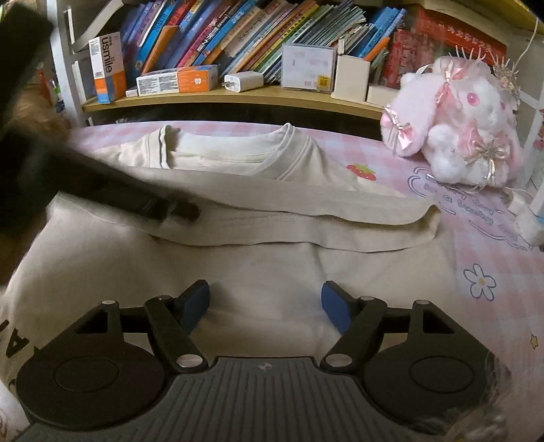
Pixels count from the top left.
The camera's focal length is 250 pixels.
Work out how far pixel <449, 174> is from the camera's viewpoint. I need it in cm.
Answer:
about 24.5 centimeters
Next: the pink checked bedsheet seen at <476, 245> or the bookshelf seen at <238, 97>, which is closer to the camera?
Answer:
the pink checked bedsheet
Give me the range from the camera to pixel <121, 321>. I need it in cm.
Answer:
about 7.1 centimeters
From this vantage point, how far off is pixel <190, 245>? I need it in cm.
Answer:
about 16.7 centimeters
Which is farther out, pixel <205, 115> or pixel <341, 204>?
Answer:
pixel <205, 115>
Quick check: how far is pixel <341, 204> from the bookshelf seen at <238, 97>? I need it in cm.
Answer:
about 28.2 centimeters
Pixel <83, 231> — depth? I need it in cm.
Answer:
about 19.8 centimeters
